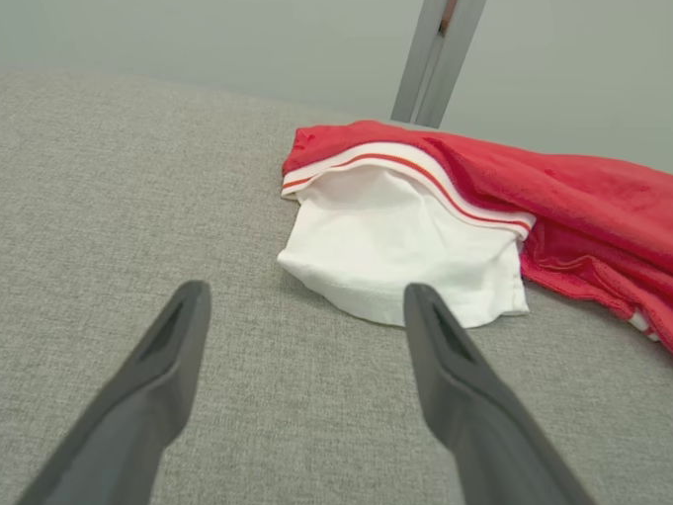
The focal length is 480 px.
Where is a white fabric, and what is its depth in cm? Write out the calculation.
Location: (377, 239)
Endpoints: (296, 222), (521, 281)
Apparent size = sqrt((521 - 296)^2 + (281 - 222)^2) = 233 px
Physical size: about 11.7 cm
Distance from the camera = focal length * physical size / apparent size = 480 * 11.7 / 233 = 24.1 cm
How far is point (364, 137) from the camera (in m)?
0.276
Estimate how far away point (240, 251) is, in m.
0.244
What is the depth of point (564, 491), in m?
0.061
